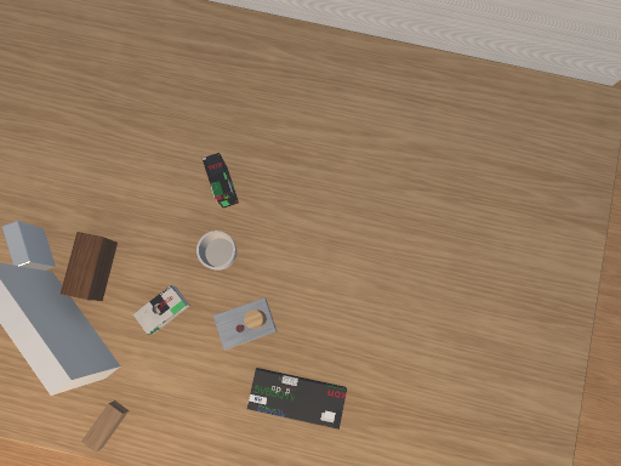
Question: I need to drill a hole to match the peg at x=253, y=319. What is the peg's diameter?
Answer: about 2.4 cm

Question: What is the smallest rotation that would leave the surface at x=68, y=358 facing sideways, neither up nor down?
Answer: about 0°

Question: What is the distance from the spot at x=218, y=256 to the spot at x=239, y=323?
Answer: about 10.1 cm

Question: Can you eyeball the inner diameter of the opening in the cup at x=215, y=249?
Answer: about 4.7 cm

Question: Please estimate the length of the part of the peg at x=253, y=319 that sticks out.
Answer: about 6.5 cm

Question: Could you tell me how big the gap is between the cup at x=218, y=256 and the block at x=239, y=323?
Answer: about 5.6 cm

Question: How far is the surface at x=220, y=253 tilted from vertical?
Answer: about 90°

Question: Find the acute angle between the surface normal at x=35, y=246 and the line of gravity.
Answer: about 90°

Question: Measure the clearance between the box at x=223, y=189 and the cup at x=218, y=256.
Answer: about 4.0 cm

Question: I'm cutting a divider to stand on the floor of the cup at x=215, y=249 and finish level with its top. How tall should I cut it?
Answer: about 3.7 cm

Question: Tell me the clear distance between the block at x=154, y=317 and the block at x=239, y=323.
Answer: about 3.9 cm

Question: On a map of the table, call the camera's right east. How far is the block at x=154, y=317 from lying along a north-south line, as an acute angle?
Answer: about 51°

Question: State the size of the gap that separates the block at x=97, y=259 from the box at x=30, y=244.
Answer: about 4.1 cm

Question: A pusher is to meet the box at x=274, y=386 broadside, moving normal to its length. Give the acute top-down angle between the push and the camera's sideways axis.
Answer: about 79°

